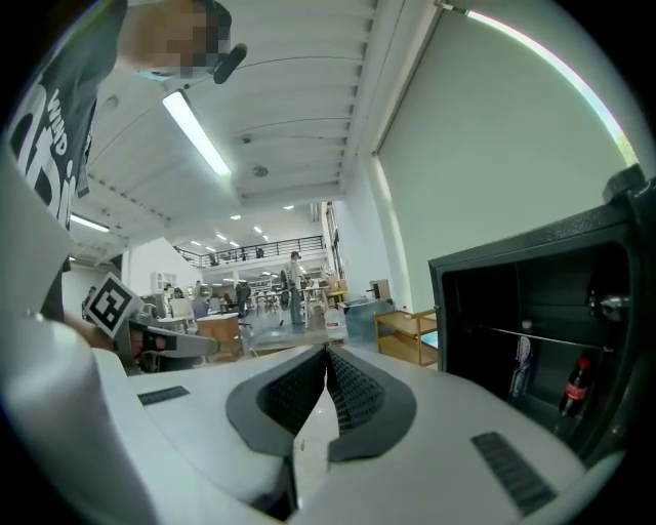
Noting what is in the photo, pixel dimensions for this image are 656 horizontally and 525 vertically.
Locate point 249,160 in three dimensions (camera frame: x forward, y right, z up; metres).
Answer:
(1.833, -1.092, 1.515)

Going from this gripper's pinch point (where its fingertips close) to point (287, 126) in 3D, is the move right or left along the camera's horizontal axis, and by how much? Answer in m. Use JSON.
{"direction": "left", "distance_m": 0.454}

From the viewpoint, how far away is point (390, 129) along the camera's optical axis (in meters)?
1.292

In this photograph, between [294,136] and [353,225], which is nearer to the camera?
[294,136]

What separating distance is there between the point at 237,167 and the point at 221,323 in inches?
95.17

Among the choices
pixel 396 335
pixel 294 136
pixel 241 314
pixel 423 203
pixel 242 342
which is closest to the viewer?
pixel 423 203

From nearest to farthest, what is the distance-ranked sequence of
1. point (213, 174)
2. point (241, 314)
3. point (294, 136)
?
1. point (294, 136)
2. point (213, 174)
3. point (241, 314)

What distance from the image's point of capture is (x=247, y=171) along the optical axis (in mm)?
2038

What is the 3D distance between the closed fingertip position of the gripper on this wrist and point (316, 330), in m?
2.776

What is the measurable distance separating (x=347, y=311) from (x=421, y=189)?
1294mm

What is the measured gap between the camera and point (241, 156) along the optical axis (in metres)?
1.721

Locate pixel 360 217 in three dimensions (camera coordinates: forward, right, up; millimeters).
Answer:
(2210, 513, 714)

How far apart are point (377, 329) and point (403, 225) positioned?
1098 mm

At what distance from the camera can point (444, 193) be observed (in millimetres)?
898

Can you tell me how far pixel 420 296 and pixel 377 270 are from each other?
2.057 feet

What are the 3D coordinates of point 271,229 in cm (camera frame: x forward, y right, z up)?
(469.4, -174.0, 117.0)

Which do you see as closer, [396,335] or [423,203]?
[423,203]

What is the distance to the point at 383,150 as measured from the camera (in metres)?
1.530

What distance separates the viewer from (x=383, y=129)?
134.6cm

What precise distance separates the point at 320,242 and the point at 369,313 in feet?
12.030

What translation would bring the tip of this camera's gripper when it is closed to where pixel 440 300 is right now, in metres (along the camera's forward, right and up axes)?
(0.192, 0.266, -0.026)

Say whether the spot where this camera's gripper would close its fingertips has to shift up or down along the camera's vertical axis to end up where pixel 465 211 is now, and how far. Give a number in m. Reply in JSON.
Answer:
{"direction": "up", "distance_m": 0.399}

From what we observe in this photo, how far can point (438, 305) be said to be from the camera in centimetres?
30.6

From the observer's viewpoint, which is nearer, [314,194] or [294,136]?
[294,136]

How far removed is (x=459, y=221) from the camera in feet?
2.699

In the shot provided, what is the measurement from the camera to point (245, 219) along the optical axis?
4408 mm

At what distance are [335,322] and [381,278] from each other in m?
1.061
